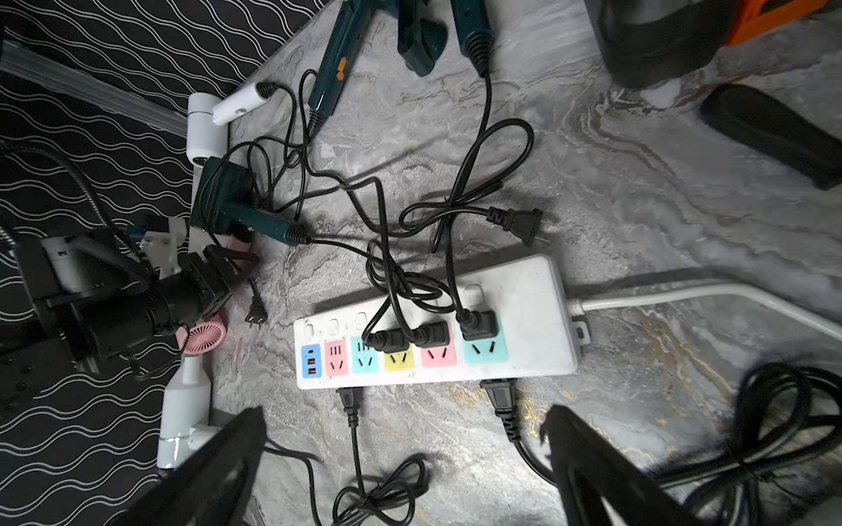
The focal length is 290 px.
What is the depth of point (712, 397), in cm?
17.7
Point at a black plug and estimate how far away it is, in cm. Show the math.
Pixel: (349, 393)
Edge pixels: (349, 387), (349, 426)
Size in pixels = 426 - 387 = 39 px
True size ≈ 3.9 cm
Depth = focal length · true size / size in pixels = 290 · 3.9 / 39 = 29.0 cm
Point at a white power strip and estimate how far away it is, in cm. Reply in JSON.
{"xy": [533, 347], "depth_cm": 20.8}
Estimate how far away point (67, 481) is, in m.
0.510
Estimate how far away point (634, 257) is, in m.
0.205
